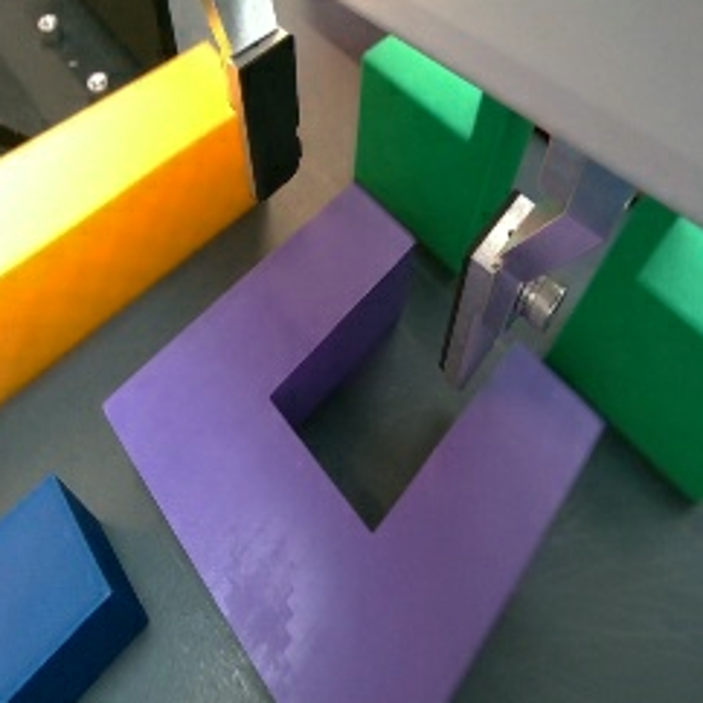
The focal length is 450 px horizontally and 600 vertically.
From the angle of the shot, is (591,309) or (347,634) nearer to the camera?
(347,634)

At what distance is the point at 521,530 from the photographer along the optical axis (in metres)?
0.12

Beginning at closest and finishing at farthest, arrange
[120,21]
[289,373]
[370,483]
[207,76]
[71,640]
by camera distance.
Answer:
[71,640], [289,373], [370,483], [207,76], [120,21]

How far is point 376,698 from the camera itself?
0.10 meters

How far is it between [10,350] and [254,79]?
10.6 centimetres

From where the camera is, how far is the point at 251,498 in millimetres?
114

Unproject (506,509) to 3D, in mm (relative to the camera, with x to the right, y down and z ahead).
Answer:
(40, 31, 118)

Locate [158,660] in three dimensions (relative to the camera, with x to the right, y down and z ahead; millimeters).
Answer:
(-54, 65, 123)

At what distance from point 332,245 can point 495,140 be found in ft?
0.19

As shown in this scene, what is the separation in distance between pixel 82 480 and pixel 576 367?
0.562ft

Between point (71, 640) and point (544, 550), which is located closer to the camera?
point (71, 640)

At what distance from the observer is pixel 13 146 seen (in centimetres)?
17.1

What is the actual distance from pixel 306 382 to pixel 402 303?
5.1 centimetres

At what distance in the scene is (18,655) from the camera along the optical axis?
3.77 inches

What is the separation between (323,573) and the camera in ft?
0.35

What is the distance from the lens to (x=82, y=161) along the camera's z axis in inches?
5.85

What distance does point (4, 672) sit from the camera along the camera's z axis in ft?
0.31

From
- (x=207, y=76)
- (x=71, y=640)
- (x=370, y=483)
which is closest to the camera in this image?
(x=71, y=640)

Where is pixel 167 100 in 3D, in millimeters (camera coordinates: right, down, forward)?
(-68, -70, 164)

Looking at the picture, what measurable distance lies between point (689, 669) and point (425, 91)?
0.523ft

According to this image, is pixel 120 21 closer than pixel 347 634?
No

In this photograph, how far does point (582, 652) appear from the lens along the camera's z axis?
0.13 m

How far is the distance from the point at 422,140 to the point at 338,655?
13.3 cm
